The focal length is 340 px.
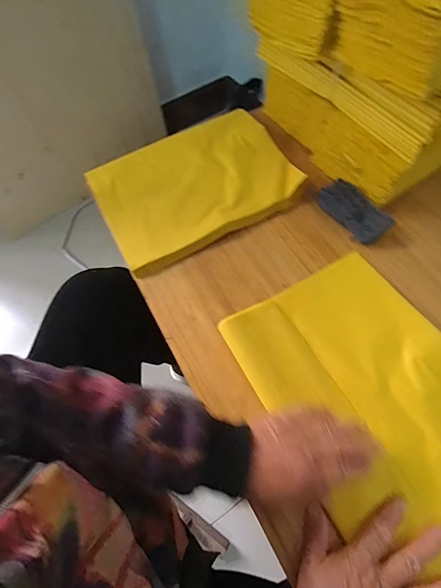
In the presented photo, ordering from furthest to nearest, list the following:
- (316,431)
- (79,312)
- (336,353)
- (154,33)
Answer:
(154,33) > (79,312) > (336,353) > (316,431)

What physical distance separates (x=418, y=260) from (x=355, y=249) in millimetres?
84

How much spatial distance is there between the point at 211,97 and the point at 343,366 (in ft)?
3.414

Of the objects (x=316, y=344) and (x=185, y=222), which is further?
(x=185, y=222)

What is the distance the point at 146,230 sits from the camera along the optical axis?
1.635 ft

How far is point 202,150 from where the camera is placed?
0.551 meters

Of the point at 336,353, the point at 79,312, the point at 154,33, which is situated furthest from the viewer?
the point at 154,33

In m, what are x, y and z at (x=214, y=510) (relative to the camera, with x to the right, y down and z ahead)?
(-0.013, 0.476, 0.750)

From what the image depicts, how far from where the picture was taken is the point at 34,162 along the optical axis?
3.084 ft

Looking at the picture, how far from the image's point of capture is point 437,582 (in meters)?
0.311

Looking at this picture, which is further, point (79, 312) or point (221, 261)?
point (79, 312)

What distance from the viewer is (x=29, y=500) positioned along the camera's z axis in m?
0.198

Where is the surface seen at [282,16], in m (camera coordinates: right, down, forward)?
(0.080, -0.360, 0.443)

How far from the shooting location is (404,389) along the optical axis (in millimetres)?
386

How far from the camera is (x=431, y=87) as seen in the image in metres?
0.357

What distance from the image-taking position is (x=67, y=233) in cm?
108.0

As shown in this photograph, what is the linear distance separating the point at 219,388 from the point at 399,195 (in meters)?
0.400

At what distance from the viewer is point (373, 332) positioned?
414 mm

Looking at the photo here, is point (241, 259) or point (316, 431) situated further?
point (241, 259)

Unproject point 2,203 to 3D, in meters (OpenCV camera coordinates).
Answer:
(-0.642, -0.267, 1.006)

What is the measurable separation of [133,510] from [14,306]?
3.539ft

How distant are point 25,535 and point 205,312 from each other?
0.305 meters

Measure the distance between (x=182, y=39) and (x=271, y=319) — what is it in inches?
41.42
